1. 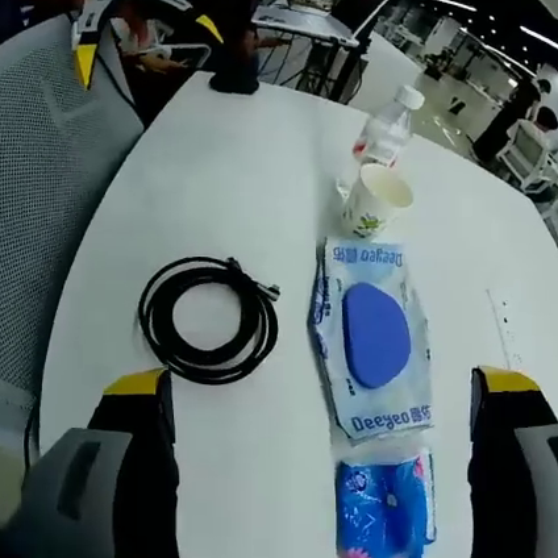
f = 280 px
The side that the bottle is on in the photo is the right.
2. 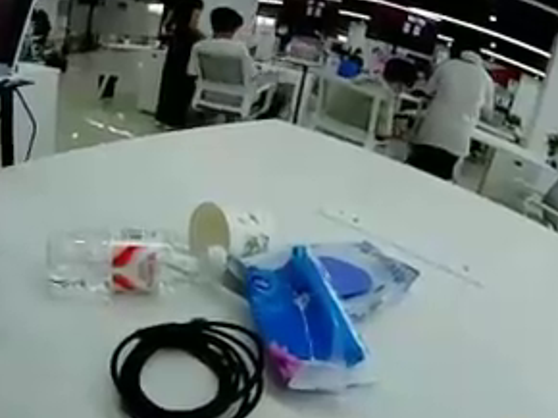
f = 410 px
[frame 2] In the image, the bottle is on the left.
